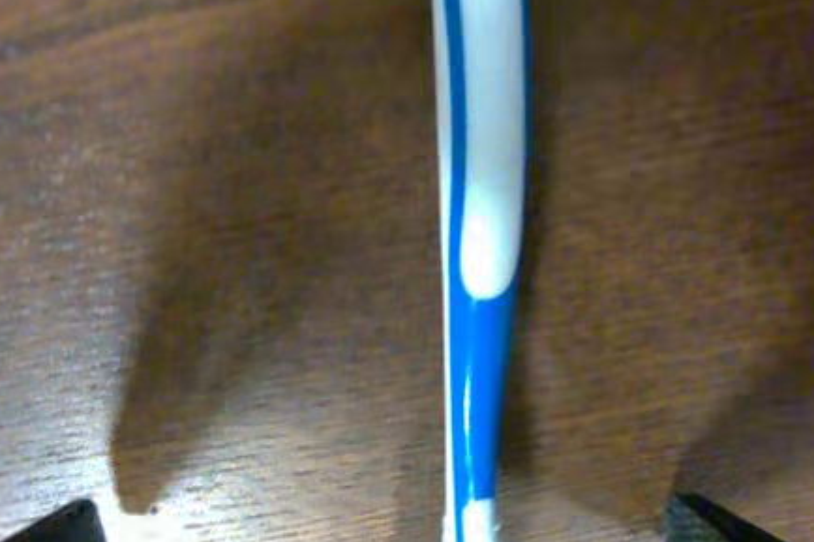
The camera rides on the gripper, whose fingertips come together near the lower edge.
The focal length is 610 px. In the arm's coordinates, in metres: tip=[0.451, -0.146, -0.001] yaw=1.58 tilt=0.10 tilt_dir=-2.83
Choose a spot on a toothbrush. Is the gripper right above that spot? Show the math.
Toothbrush: pixel (479, 2)
Spot straight below the gripper: (387, 505)
Offset right in the image ≈ 0.010 m
Offset up in the image ≈ 0.073 m
Image right, in the arm's axes = (cos(yaw), sin(yaw)) = (cos(1.58), sin(1.58)) = (-0.009, 1.000)
Image up, in the arm's axes = (-sin(yaw), cos(yaw)) = (-1.000, -0.009)
Move = offset right × image right + offset up × image up = 0.010 × (-0.009, 1.000) + 0.073 × (-1.000, -0.009) = (-0.073, 0.009) m
New position = tip + move = (0.451, -0.146) + (-0.073, 0.009) = (0.378, -0.137) m
Distance to move = √((-0.073)² + 0.009²) = 0.074 m
Lined up (within 0.02 m)? 0.074 ≥ 0.02, so no
